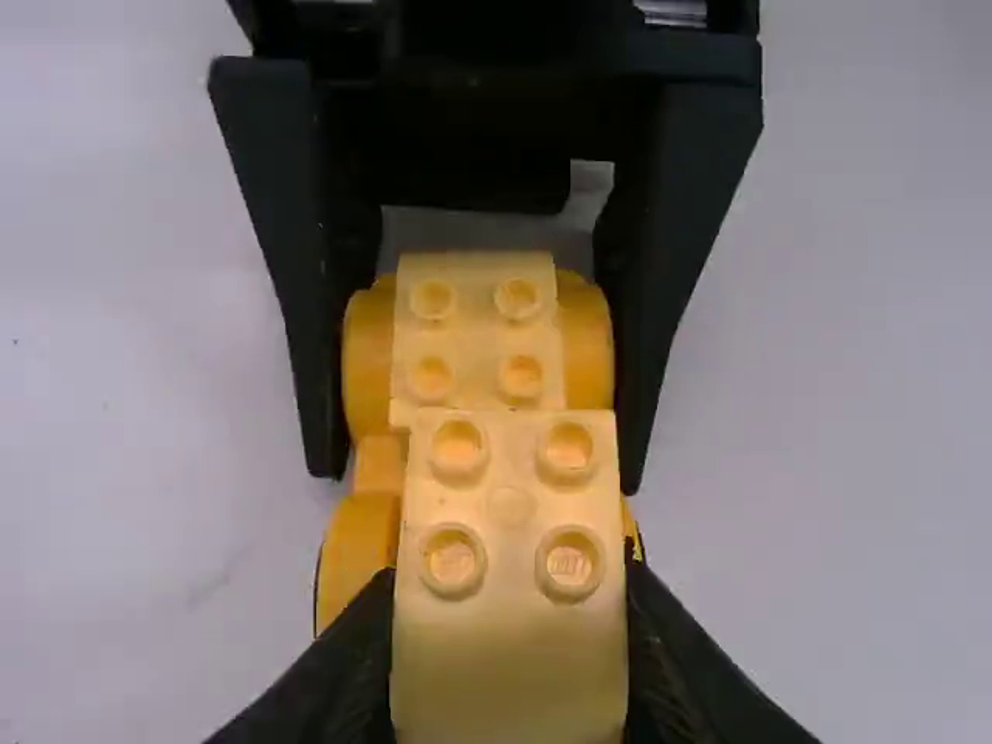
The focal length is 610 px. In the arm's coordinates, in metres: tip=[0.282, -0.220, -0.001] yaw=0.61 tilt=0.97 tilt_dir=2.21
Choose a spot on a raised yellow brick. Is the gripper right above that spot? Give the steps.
Raised yellow brick: at (510, 653)
Where the gripper would land: (512, 597)
Error right in the image ≈ 0.000 m
Error up in the image ≈ -0.010 m
Image right, in the arm's axes = (cos(yaw), sin(yaw)) = (cos(0.61), sin(0.61)) = (0.820, 0.573)
Image up, in the arm's axes = (-sin(yaw), cos(yaw)) = (-0.573, 0.820)
Move = error right × image right + error up × image up = 0.000 × (0.820, 0.573) + (-0.010) × (-0.573, 0.820) = (0.006, -0.008) m
Target = tip + move = (0.282, -0.220) + (0.006, -0.008) = (0.288, -0.228) m
Length of the move = √(0.006² + (-0.008)²) = 0.010 m
Lined up (within 0.02 m)? 0.010 < 0.02, so yes
